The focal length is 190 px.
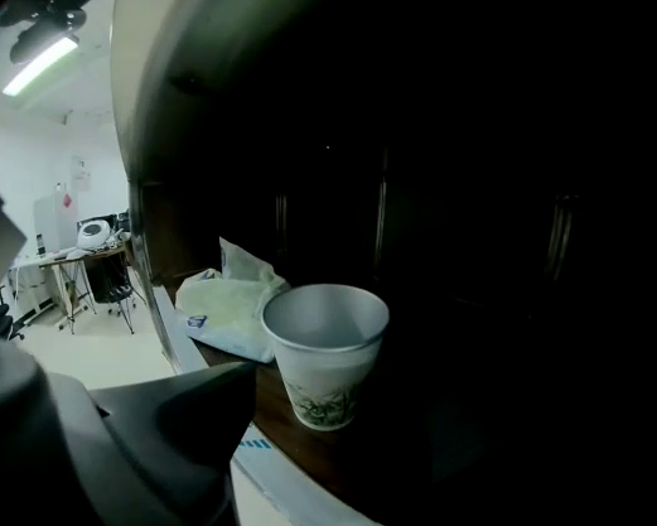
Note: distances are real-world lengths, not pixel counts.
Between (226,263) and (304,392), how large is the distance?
0.178m

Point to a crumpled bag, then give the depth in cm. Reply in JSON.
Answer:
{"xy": [230, 308], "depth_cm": 18.4}

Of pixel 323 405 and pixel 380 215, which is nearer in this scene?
pixel 323 405

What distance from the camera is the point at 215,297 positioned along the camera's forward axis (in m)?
0.188

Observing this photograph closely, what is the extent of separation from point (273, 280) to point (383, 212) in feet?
0.971

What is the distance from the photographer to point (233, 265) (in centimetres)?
20.5

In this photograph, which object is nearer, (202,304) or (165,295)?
(202,304)

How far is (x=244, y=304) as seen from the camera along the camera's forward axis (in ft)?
0.590

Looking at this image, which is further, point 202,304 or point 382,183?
point 382,183

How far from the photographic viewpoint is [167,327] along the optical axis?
0.208 meters

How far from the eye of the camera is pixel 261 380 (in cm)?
13.9

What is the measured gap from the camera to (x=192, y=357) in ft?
0.531

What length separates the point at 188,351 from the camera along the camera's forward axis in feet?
0.555

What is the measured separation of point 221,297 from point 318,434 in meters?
0.159

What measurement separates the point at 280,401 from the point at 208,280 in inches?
5.59

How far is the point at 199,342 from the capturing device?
182 mm

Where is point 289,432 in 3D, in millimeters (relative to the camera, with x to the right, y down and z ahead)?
(-27, 110, 97)

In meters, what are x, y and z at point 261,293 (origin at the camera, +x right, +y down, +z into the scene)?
(-0.063, 0.028, 0.174)
